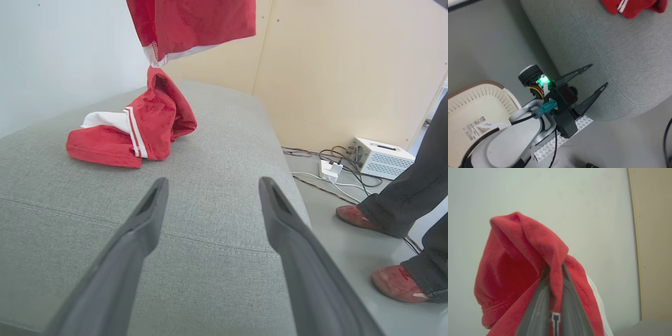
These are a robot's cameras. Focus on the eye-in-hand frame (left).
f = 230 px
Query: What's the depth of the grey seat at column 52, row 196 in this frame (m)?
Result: about 0.256 meters
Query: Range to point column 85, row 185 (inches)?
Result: about 10.8 inches
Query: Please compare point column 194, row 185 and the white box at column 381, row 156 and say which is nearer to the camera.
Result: point column 194, row 185
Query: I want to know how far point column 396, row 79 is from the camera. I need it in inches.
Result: about 51.5 inches
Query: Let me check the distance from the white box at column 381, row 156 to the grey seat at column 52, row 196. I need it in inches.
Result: about 61.0 inches
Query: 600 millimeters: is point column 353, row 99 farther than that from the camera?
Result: yes
